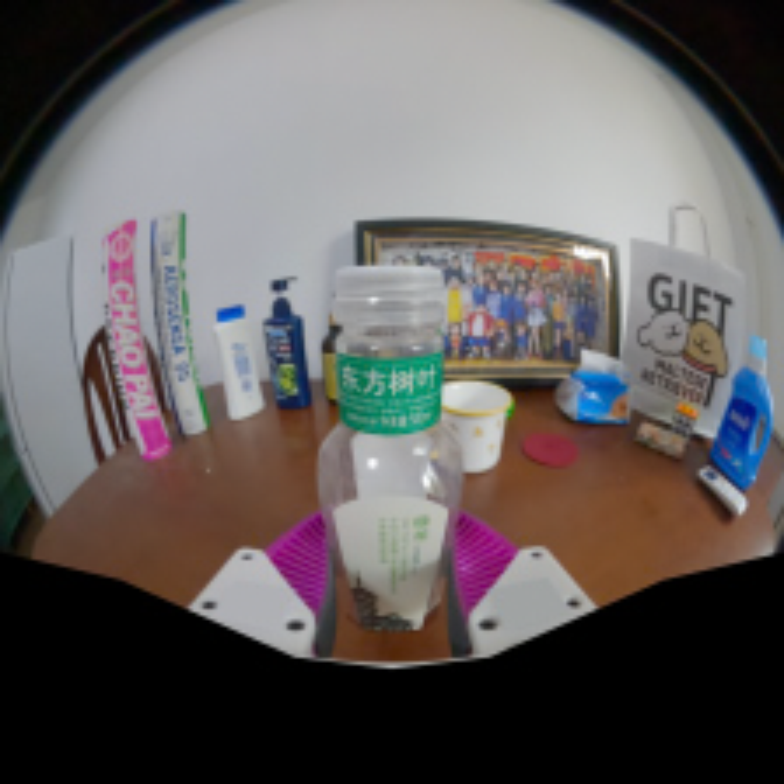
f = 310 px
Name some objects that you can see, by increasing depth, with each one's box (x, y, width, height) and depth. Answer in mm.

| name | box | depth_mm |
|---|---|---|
| white plastic cup | [441, 382, 70, 90] | 326 |
| white green long box | [150, 214, 60, 220] | 353 |
| red round coaster | [522, 434, 56, 35] | 383 |
| blue tissue pack | [556, 354, 74, 70] | 445 |
| dark blue pump bottle | [262, 276, 50, 134] | 493 |
| framed group photo | [357, 220, 263, 162] | 572 |

